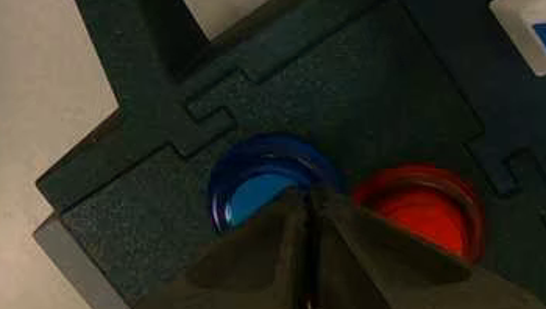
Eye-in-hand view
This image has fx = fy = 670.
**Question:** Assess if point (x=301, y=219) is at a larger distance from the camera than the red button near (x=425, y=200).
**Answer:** No.

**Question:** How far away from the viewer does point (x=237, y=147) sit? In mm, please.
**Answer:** About 154mm.

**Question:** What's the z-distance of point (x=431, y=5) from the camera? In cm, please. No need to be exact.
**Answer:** About 14cm.

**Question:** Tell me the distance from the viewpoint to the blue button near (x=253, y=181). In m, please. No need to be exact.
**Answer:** About 0.15m.

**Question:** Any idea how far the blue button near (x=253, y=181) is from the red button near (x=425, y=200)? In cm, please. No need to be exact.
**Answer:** About 4cm.

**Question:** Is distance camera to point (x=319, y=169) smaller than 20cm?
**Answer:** Yes.

